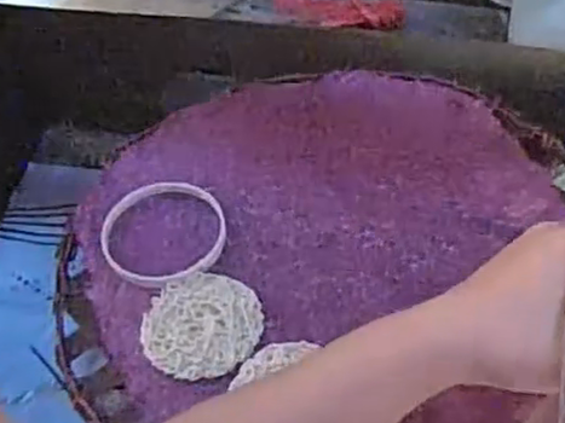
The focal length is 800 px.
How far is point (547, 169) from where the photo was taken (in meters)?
0.597

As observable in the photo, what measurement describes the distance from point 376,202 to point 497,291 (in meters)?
0.275

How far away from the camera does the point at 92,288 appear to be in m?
0.573

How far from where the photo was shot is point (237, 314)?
0.545m

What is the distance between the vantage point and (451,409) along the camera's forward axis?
1.570 feet

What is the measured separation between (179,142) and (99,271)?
0.128 meters

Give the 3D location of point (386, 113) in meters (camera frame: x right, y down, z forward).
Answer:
(0.086, -0.080, 0.651)

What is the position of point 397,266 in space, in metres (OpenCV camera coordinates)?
(0.083, 0.040, 0.569)

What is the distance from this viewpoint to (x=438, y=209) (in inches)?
23.17

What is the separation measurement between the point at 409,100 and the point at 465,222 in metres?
0.126

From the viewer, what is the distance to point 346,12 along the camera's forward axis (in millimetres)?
862

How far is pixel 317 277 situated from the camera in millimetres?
571

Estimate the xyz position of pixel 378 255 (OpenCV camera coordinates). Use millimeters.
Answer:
(70, 32, 577)

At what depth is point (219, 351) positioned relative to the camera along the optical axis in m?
0.529

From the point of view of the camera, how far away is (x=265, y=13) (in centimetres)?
90.7

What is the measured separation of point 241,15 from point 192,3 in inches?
2.91
